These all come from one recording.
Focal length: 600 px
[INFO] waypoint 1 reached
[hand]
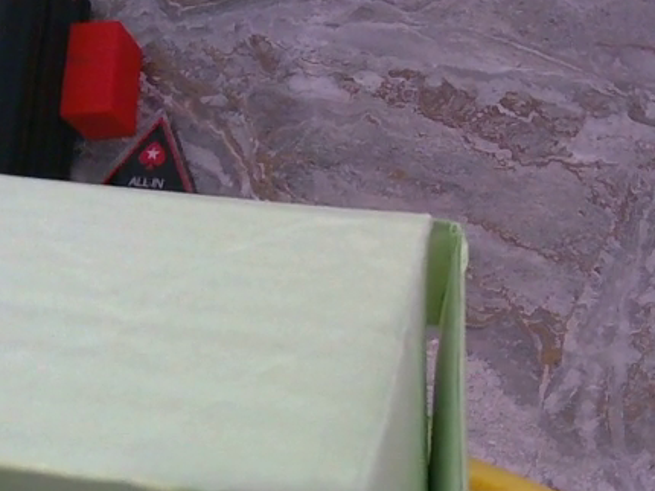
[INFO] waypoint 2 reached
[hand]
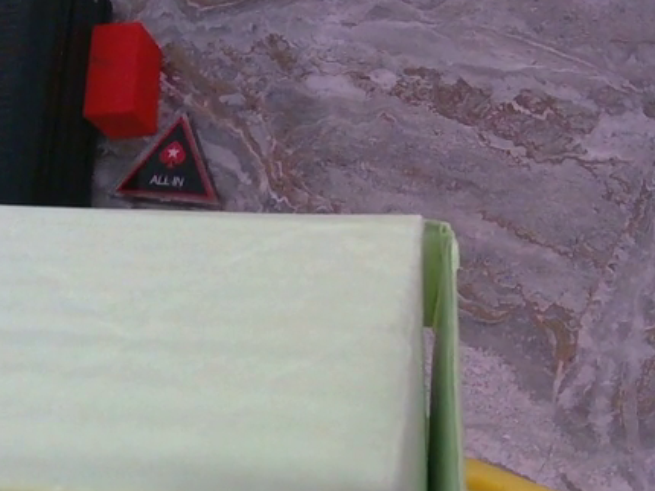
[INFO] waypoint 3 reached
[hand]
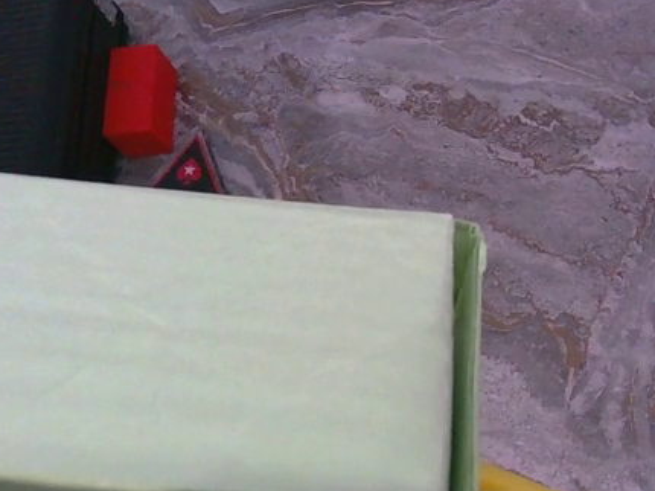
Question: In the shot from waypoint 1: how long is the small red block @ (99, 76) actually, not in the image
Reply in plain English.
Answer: I make the small red block @ (99, 76) about 2.7 inches.

